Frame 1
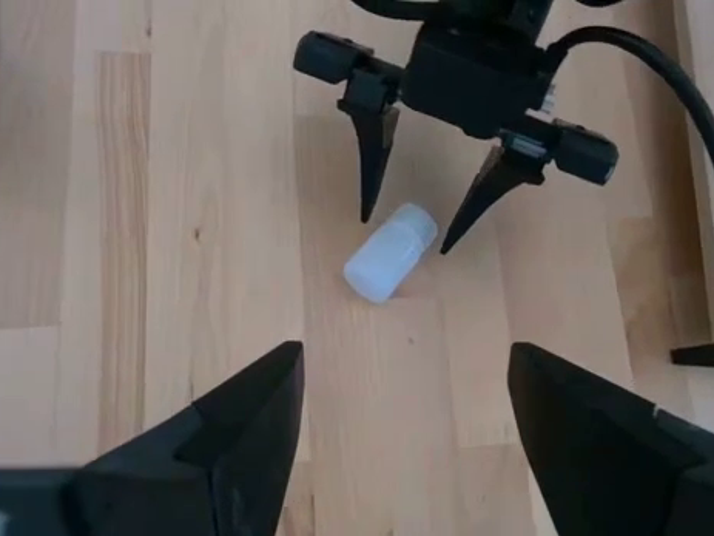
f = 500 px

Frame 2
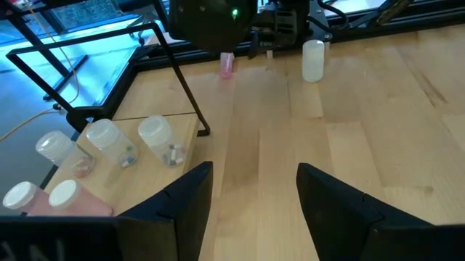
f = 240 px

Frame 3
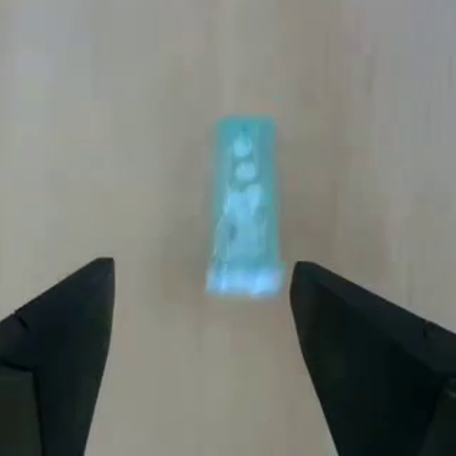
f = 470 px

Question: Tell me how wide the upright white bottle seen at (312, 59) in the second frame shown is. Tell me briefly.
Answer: Something like 3.4 cm.

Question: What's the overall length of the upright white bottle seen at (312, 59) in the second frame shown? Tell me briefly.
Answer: around 6.7 cm

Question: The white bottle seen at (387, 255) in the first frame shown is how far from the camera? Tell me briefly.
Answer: 31.2 cm.

